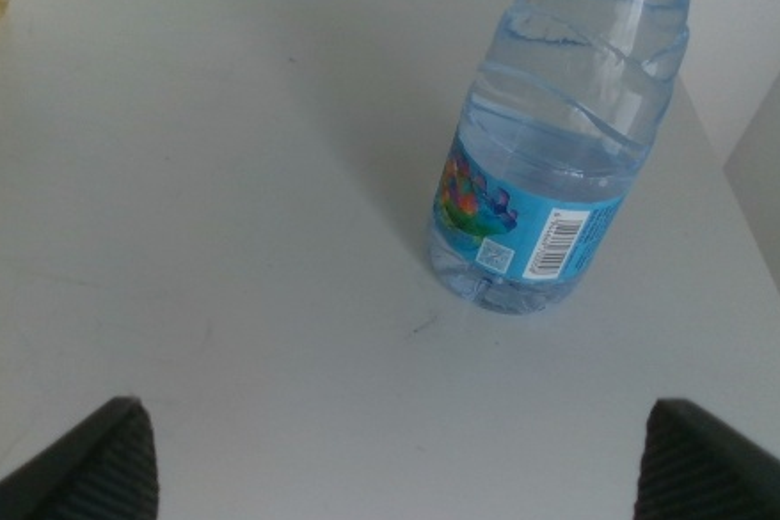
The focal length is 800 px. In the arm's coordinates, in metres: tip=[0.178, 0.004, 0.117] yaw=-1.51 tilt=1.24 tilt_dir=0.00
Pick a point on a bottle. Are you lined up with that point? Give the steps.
Bottle: at (571, 86)
Spot straight below the gripper: below the picture
Gap right in the picture ~ 0.061 m
Gap up in the picture ~ 0.152 m
Picture right, in the arm's axes = (cos(yaw), sin(yaw)) = (cos(-1.51), sin(-1.51)) = (0.061, -0.998)
Picture up, in the arm's axes = (-sin(yaw), cos(yaw)) = (0.998, 0.061)
Move = gap right * picture right + gap up * picture up = 0.061 * (0.061, -0.998) + 0.152 * (0.998, 0.061) = (0.155, -0.052) m
New position = tip + move = (0.178, 0.004) + (0.155, -0.052) = (0.333, -0.048) m
Length of the move = sqrt(0.155**2 + (-0.052)**2) = 0.163 m
Lined up (within 0.02 m)? 0.163 >= 0.02, so no
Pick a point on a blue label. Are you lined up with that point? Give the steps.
Blue label: at (528, 235)
Spot straight below the gripper: below the picture
Gap right in the picture ~ 0.064 m
Gap up in the picture ~ 0.140 m
Picture right, in the arm's axes = (cos(yaw), sin(yaw)) = (cos(-1.51), sin(-1.51)) = (0.061, -0.998)
Picture up, in the arm's axes = (-sin(yaw), cos(yaw)) = (0.998, 0.061)
Move = gap right * picture right + gap up * picture up = 0.064 * (0.061, -0.998) + 0.140 * (0.998, 0.061) = (0.144, -0.055) m
New position = tip + move = (0.178, 0.004) + (0.144, -0.055) = (0.322, -0.051) m
Length of the move = sqrt(0.144**2 + (-0.055)**2) = 0.154 m
Lined up (within 0.02 m)? 0.154 >= 0.02, so no
